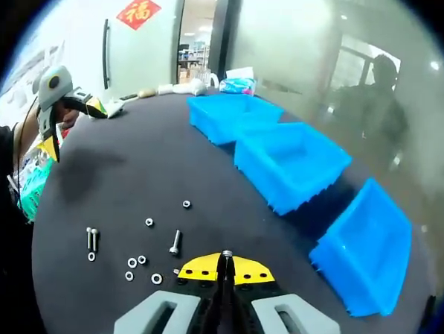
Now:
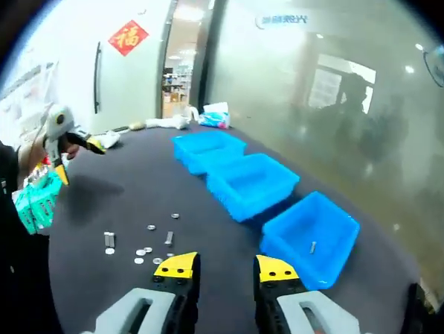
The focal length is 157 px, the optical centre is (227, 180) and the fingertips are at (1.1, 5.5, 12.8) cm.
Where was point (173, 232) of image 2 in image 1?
[181, 231]
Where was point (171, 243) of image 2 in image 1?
[177, 249]
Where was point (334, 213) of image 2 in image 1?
[390, 211]
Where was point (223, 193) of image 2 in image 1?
[261, 170]
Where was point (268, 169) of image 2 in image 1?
[313, 143]
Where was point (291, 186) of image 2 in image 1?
[342, 167]
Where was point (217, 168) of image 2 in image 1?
[250, 135]
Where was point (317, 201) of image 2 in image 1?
[375, 194]
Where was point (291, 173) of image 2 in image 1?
[341, 151]
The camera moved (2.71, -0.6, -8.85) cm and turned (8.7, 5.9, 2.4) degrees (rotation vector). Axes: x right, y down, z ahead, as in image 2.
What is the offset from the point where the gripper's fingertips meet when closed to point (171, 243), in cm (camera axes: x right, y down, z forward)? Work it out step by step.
Same point in image 1: (177, 249)
Lens distortion: large, but it has little effect on this depth
With the camera's turn undone = (177, 249) rotated by (-8.7, -5.9, -2.4) degrees = (157, 286)
Parallax in y = 286 - 243 = 43 px
Pixels from centre = 286 - 180 = 106 px
Depth = (focal length * move down - pixels from centre * move ahead) / parallax = (157 * (-0.6) - 106 * (-8.85)) / 43 = (-94.2 - (-938.1)) / 43 = 843.9 / 43 = 19.6 cm
Right of the camera ≈ -7.8 cm
Down from the camera ≈ 8.7 cm
Offset = (right, down, depth) - fingertips = (-7.8, 8.7, 19.6) - (1.1, 5.5, 12.8) = (-8.9, 3.2, 6.8) cm
Is that point where the fingertips would close? no
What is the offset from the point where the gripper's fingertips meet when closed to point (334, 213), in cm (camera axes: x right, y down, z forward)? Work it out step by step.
Same point in image 1: (390, 211)
Lens distortion: too large to triangulate
Depth ≈ 24.1 cm
Right of the camera ≈ 20.0 cm
Down from the camera ≈ 6.2 cm
Offset = (right, down, depth) - fingertips = (20.0, 6.2, 24.1) - (1.1, 5.5, 12.8) = (18.9, 0.7, 11.3) cm
Is that point where the fingertips would close? no
